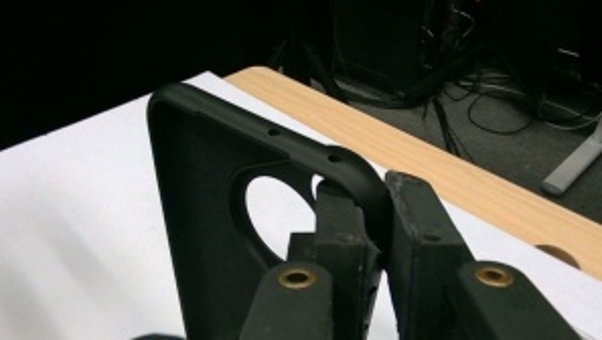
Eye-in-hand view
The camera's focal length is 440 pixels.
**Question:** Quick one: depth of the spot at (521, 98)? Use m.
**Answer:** 1.840

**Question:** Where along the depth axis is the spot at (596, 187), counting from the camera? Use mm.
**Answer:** 1380

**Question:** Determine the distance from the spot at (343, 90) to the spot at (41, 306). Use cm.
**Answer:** 163.7

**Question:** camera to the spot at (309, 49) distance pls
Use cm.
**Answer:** 168.1

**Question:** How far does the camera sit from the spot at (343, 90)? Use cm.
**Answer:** 189.6

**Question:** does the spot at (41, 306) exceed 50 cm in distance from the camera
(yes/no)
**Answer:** no

